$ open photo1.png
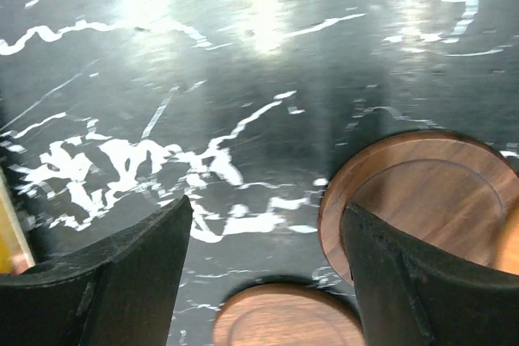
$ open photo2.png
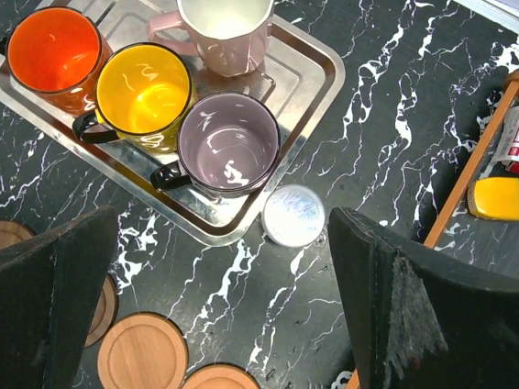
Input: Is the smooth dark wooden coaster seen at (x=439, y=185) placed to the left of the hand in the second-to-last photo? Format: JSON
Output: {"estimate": false}
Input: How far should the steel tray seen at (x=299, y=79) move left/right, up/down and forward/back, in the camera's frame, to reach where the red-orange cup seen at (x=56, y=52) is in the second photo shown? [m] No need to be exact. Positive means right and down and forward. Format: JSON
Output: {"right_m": -0.26, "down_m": -0.02, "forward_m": -0.03}
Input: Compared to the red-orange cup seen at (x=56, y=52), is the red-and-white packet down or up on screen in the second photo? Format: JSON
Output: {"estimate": "down"}
